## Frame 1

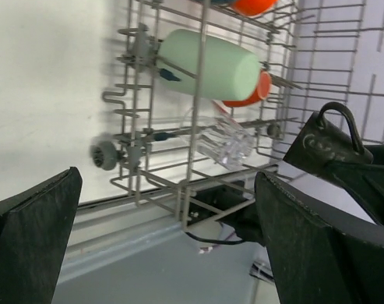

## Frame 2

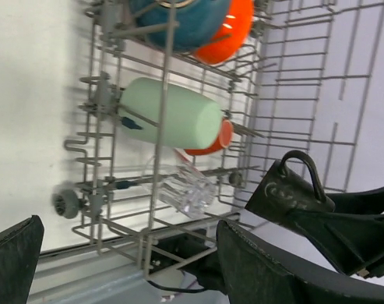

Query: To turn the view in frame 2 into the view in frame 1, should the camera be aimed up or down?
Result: down
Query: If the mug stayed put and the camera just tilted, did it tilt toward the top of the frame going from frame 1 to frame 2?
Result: yes
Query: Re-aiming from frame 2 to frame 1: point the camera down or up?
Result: down
